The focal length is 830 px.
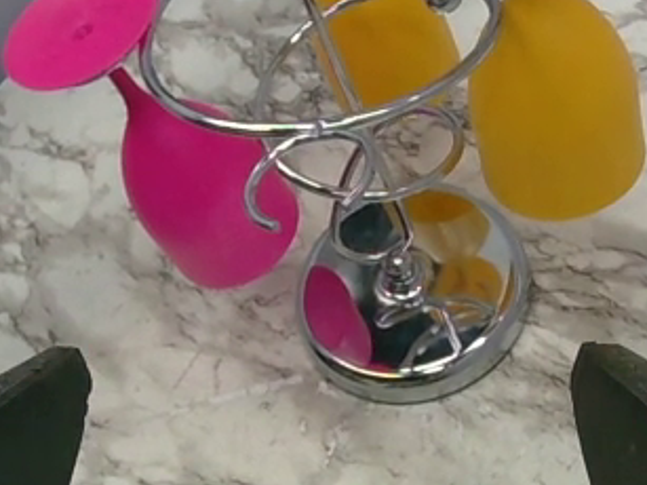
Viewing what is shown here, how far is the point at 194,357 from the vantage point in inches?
21.63

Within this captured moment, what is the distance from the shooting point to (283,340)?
1.753 ft

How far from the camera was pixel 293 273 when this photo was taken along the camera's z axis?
1.844 ft

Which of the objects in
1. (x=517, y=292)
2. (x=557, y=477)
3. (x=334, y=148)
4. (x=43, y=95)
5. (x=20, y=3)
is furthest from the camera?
(x=20, y=3)

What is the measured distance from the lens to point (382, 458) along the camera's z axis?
1.535 ft

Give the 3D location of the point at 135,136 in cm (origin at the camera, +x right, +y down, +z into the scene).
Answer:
(-9.2, -5.2, 41.5)

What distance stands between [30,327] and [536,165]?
1.319ft

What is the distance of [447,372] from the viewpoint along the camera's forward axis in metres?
0.468

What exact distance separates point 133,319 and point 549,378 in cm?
28.8

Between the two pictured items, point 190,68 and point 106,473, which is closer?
point 106,473

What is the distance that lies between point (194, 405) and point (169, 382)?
2.8cm

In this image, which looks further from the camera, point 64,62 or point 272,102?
point 272,102

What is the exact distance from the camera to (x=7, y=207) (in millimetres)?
698

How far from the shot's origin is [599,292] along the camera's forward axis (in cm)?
48.1

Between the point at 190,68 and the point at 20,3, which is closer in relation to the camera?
the point at 190,68

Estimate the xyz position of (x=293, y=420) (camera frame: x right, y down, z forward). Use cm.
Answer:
(-1.7, 10.8, 50.0)

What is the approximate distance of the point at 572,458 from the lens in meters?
0.432

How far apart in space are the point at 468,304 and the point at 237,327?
0.523ft

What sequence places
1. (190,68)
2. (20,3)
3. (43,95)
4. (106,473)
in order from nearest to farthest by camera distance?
(106,473) < (190,68) < (43,95) < (20,3)

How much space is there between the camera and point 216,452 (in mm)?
506

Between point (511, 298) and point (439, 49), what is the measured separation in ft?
0.494

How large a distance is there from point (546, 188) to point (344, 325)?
0.166 meters

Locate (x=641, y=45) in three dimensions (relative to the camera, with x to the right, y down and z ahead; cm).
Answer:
(22.5, -13.9, 57.5)
